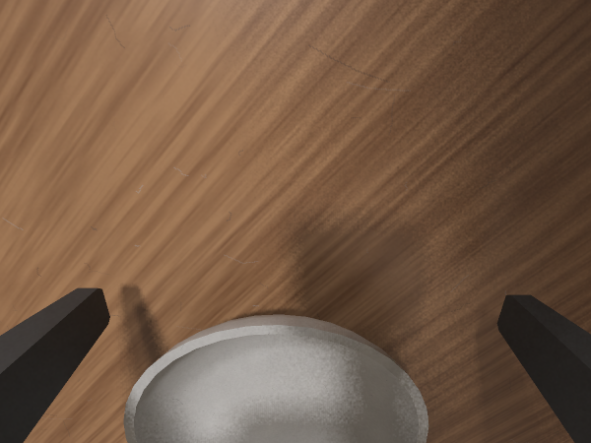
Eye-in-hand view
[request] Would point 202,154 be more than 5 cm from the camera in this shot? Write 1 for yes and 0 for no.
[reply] 1
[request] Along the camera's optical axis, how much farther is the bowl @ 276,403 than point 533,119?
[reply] The additional distance from the camera to the bowl @ 276,403, beyond point 533,119, is 4 cm.
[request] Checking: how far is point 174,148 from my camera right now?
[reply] Seen from the camera, point 174,148 lies at a depth of 8 cm.
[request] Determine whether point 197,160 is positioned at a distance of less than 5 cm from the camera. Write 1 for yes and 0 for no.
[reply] 0
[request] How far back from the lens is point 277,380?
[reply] Seen from the camera, point 277,380 lies at a depth of 12 cm.
